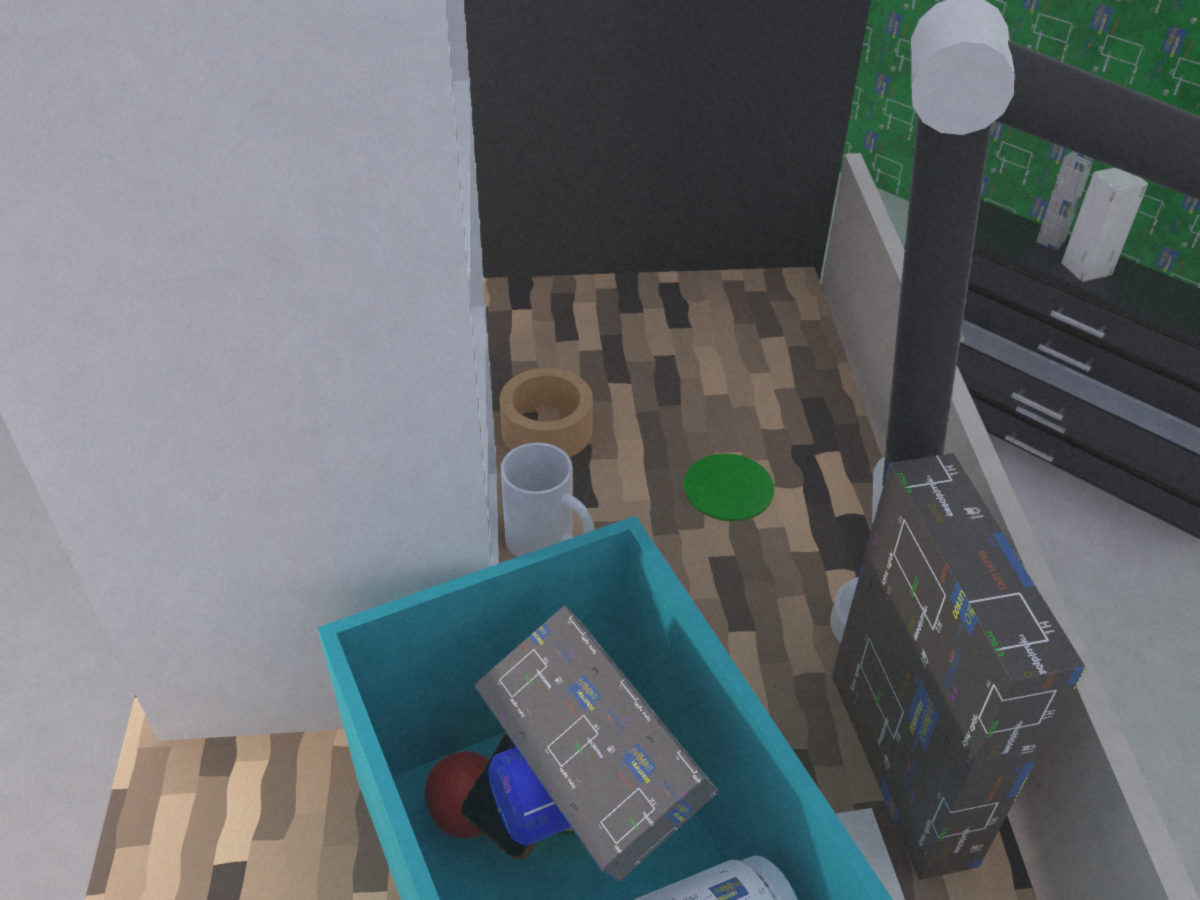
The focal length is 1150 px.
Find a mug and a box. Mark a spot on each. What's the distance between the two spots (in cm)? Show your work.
Mug: pixel (539, 509), depth ≈ 111.5 cm
Box: pixel (594, 744), depth ≈ 79.3 cm
Difference across the image ≈ 15.5 cm
Depth difference = 111.5 − 79.3 = 32.2 cm
Distance = √(difference across the image² + depth difference²) = √(15.5² + 32.2²) = 35.7 cm
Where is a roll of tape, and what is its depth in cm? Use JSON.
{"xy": [547, 395], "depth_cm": 132.4}
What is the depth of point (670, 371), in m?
1.385
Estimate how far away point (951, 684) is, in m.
0.826
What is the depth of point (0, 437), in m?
2.544
